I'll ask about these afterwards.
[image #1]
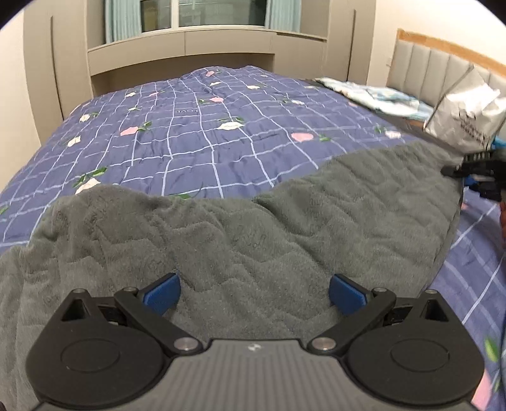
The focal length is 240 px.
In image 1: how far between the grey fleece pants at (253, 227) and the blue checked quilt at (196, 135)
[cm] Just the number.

28.0

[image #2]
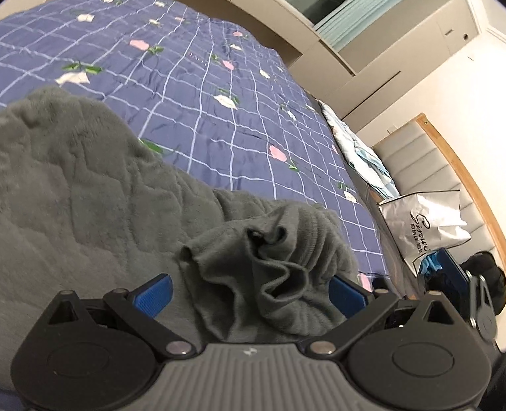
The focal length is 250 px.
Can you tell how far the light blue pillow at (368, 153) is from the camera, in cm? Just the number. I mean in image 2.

119.6

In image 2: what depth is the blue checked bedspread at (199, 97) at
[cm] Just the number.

39.3

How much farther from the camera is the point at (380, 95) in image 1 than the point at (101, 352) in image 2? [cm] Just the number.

88.9

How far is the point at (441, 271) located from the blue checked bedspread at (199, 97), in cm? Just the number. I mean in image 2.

113.9

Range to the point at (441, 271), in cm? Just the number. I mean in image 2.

82.8

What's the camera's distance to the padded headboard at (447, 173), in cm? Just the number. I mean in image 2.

122.7

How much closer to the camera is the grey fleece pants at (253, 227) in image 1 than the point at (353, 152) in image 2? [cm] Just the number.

88.2

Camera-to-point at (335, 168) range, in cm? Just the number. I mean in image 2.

61.6

